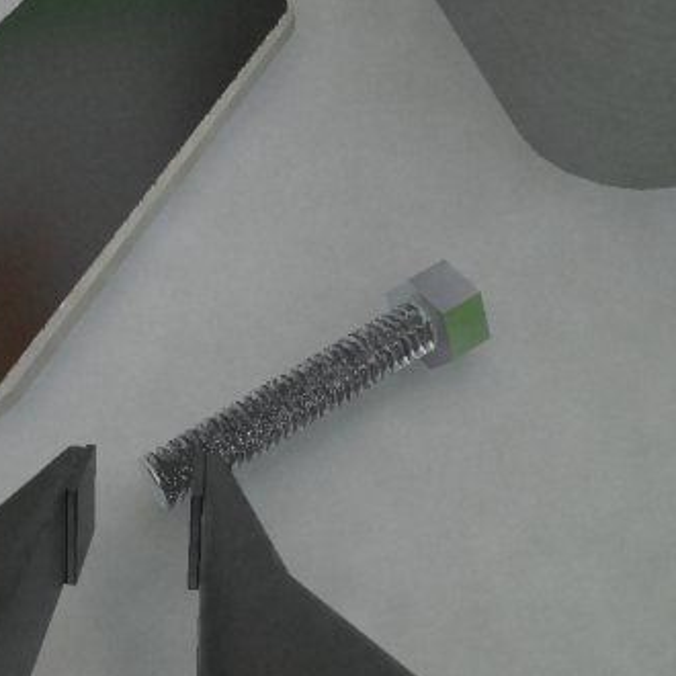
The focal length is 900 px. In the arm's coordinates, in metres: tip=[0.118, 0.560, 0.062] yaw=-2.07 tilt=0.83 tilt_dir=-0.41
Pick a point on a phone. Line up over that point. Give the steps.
Phone: at (9, 195)
Spot straight below the gripper: (152, 518)
Error right in the picture ≈ -0.039 m
Error up in the picture ≈ 0.081 m
Picture right, in the arm's axes = (cos(yaw), sin(yaw)) = (cos(-2.07), sin(-2.07)) = (-0.479, -0.878)
Picture up, in the arm's axes = (-sin(yaw), cos(yaw)) = (0.878, -0.479)
Move = error right * picture right + error up * picture up = -0.039 * (-0.479, -0.878) + 0.081 * (0.878, -0.479) = (0.090, -0.005) m
Goal = tip + move = (0.118, 0.560) + (0.090, -0.005) = (0.208, 0.555) m
Distance to move = sqrt(0.090^2 + (-0.005)^2) = 0.090 m
Lined up before moving (within 0.02 m)? 0.090 >= 0.02, so no
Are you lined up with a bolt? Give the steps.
Bolt: at (328, 379)
Spot straight below the gripper: (152, 518)
Error right in the picture ≈ 0.034 m
Error up in the picture ≈ 0.023 m
Picture right, in the arm's axes = (cos(yaw), sin(yaw)) = (cos(-2.07), sin(-2.07)) = (-0.479, -0.878)
Picture up, in the arm's axes = (-sin(yaw), cos(yaw)) = (0.878, -0.479)
Move = error right * picture right + error up * picture up = 0.034 * (-0.479, -0.878) + 0.023 * (0.878, -0.479) = (0.004, -0.041) m
Goal = tip + move = (0.118, 0.560) + (0.004, -0.041) = (0.122, 0.519) m
Distance to move = sqrt(0.004^2 + (-0.041)^2) = 0.041 m
Lined up (within 0.02 m)? 0.041 >= 0.02, so no
